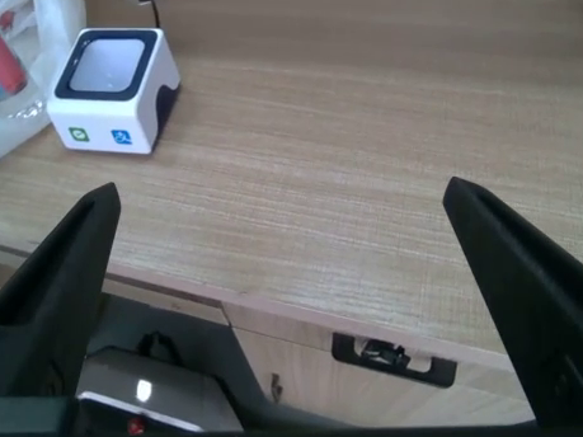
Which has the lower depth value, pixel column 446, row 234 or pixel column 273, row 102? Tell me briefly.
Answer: It's pixel column 446, row 234.
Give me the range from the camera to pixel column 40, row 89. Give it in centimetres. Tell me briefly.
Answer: About 41.4 cm from the camera.
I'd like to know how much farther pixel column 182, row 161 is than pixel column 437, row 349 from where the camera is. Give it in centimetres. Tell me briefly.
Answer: 7.0 cm.
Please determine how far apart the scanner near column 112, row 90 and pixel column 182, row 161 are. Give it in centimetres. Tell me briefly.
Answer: About 9.3 cm apart.
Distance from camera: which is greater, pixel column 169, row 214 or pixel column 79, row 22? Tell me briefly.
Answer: I'd go with pixel column 79, row 22.
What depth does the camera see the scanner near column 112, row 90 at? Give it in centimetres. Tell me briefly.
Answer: 37.3 cm, roughly.
